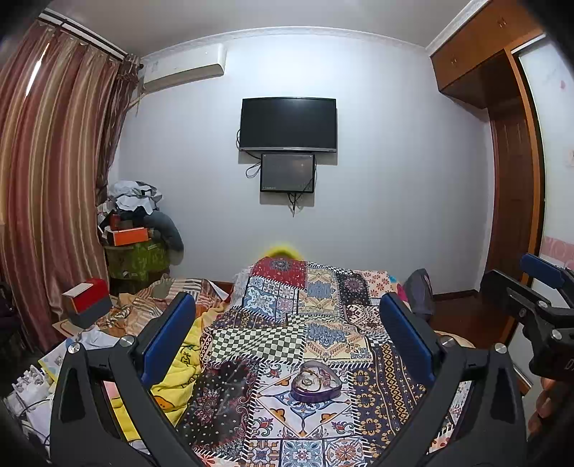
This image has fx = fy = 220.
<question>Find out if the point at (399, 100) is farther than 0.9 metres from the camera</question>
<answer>yes</answer>
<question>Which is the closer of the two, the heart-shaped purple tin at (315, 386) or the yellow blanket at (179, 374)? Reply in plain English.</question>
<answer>The heart-shaped purple tin, it seems.</answer>
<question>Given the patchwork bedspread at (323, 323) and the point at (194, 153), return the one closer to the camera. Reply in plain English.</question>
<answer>Looks like the patchwork bedspread at (323, 323).</answer>
